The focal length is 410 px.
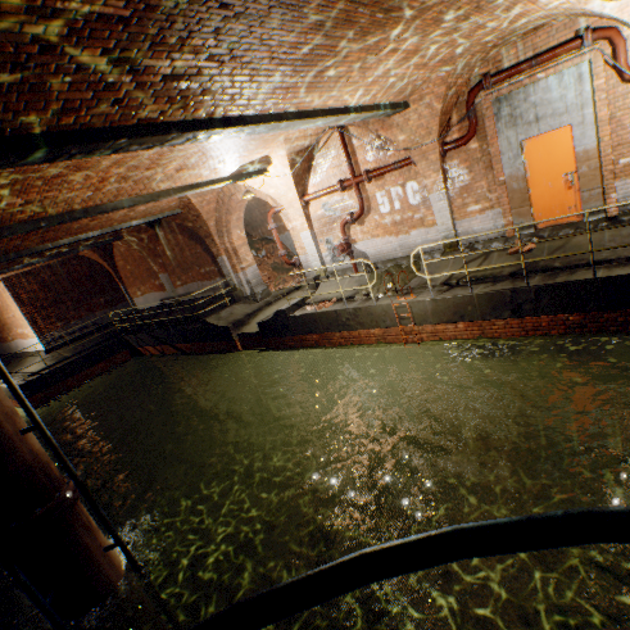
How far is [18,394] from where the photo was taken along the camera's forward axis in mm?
5572

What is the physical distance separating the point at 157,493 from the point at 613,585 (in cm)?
1552

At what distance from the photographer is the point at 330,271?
14.7 m

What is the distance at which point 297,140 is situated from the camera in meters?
11.8

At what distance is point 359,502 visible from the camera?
37.8ft

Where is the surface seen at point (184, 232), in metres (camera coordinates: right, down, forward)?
(-5.67, -3.54, 19.11)

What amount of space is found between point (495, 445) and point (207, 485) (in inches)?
424

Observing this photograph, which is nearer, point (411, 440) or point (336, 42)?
point (336, 42)

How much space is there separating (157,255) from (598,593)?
20.7 meters

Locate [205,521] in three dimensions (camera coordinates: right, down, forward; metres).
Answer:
(-3.62, 7.00, 13.73)

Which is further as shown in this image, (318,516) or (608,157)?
(318,516)

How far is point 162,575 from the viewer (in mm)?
12015

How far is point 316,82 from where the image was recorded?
6.30m

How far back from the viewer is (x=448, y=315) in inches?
391

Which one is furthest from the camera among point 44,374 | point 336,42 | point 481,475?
point 44,374

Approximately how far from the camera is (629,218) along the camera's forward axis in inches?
342

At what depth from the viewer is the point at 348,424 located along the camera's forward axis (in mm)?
14124

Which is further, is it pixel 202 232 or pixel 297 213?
pixel 202 232

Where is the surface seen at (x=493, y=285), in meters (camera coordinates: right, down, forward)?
(4.22, -0.67, 9.37)

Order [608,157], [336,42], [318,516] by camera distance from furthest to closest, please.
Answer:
1. [318,516]
2. [608,157]
3. [336,42]

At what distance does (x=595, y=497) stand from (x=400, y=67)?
9.67 meters

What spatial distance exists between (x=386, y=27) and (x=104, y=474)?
20.5m

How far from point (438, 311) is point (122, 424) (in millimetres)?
18144
